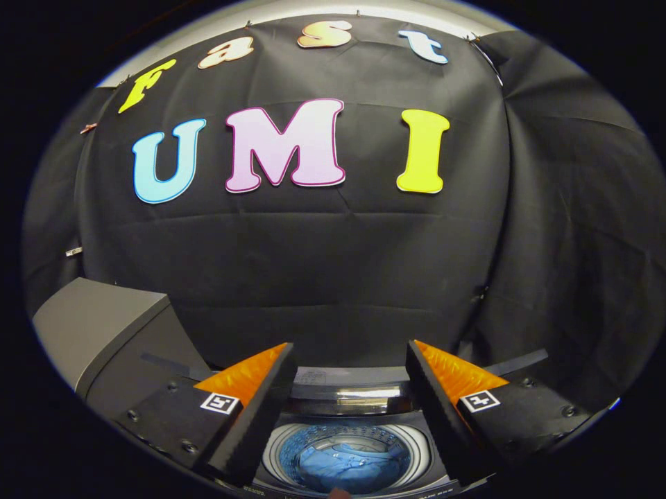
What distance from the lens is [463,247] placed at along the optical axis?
0.679 m

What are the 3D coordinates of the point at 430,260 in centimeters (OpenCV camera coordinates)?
(31.5, 4.1, 68.9)

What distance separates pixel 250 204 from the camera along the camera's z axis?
2.027ft

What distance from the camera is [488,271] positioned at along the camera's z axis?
710 millimetres

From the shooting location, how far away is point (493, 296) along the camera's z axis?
679 millimetres

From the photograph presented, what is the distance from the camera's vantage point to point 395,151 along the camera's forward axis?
1.912ft

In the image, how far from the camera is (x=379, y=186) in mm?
615

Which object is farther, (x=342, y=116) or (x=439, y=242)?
(x=439, y=242)

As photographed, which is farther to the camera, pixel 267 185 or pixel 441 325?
pixel 441 325

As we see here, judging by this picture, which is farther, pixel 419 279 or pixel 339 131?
pixel 419 279

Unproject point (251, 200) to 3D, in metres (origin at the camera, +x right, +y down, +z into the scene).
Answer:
(-0.237, -0.162, 0.615)

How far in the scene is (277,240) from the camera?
654 millimetres

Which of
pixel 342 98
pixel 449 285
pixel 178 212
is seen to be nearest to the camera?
pixel 342 98

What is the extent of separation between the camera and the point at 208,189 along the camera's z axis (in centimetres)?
59.6

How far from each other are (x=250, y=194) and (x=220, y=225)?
144 mm

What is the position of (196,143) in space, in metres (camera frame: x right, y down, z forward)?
(-0.438, -0.387, 0.543)

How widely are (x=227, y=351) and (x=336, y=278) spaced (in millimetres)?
593

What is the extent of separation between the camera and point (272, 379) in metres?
0.097

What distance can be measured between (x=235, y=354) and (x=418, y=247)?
0.849m

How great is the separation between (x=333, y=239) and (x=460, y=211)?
0.423 meters

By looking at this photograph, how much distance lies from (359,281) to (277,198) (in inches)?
14.93

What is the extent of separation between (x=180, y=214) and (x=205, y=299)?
34.9 cm

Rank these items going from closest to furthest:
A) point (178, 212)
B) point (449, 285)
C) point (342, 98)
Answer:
point (342, 98)
point (178, 212)
point (449, 285)
